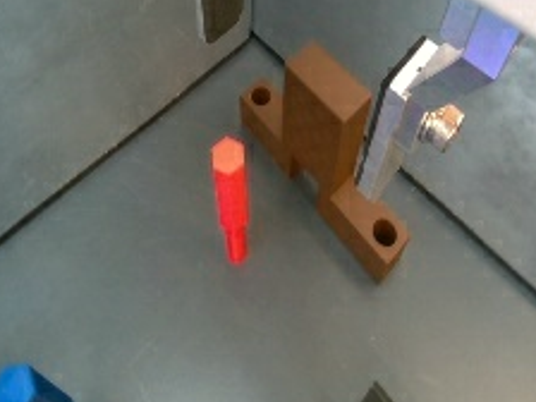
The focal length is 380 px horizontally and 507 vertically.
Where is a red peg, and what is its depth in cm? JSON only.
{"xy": [230, 204], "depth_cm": 25.4}
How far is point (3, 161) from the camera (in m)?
0.314
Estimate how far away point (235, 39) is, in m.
0.430
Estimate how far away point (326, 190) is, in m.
0.308
